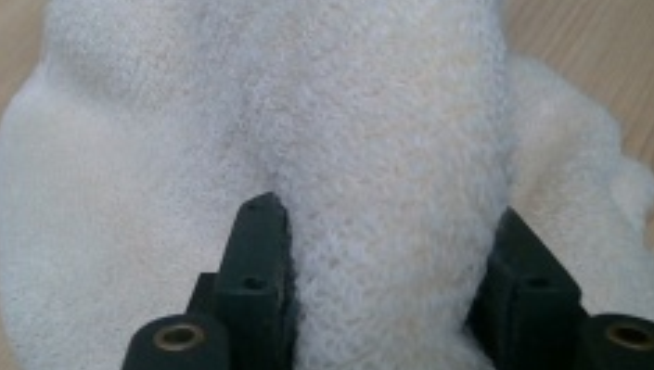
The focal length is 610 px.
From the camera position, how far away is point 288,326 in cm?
8.1

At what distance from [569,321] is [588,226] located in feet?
0.178

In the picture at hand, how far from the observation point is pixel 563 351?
7.6 centimetres

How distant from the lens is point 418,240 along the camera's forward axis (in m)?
0.080

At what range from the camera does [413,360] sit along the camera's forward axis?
0.252 ft

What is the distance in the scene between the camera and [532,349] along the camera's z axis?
0.251 feet

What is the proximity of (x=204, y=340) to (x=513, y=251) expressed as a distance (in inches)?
1.71

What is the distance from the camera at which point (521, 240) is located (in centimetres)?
8.7

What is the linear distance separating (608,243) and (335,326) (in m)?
0.071

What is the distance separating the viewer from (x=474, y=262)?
82 mm

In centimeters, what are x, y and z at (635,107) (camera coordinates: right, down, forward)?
(12.3, -3.1, 24.5)

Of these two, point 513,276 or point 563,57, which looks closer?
point 513,276

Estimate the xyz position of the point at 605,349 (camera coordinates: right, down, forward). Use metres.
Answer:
(0.031, 0.019, 0.068)

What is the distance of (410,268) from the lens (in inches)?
3.12

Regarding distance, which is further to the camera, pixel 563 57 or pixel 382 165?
pixel 563 57

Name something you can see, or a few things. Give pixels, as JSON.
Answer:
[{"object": "towel", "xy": [346, 107]}]

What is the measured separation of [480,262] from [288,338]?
1.11 inches
